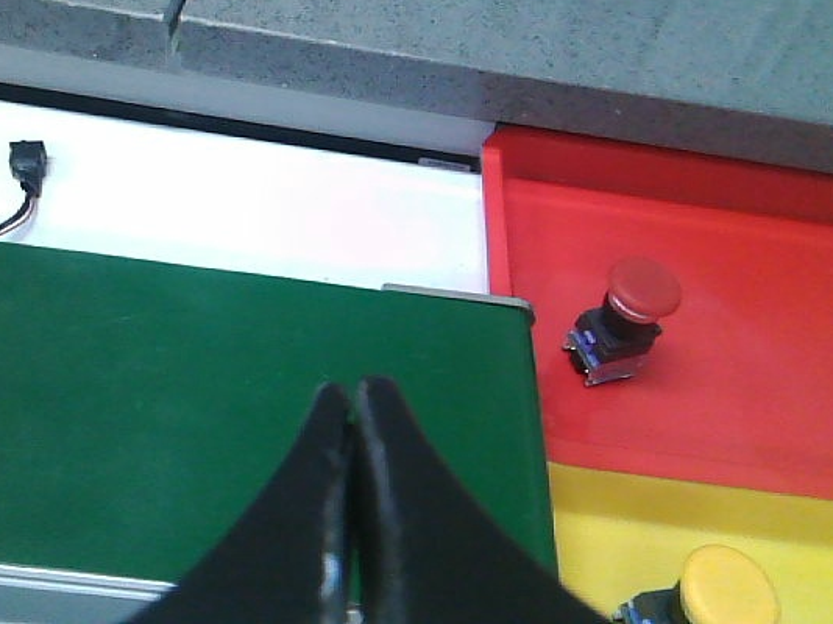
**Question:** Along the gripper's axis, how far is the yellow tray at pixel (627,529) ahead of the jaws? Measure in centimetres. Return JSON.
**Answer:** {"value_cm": 21.4}

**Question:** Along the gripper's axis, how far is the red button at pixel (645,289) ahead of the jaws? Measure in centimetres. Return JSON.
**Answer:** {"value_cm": 26.5}

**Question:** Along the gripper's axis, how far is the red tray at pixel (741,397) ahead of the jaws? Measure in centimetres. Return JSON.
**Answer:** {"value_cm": 29.2}

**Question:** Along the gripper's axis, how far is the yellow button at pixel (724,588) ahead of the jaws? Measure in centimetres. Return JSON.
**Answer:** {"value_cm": 13.6}

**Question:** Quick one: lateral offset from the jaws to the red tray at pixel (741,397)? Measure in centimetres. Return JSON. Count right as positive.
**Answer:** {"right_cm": 22.2}

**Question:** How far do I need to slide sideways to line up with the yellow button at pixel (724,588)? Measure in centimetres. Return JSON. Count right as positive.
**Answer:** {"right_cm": 14.1}

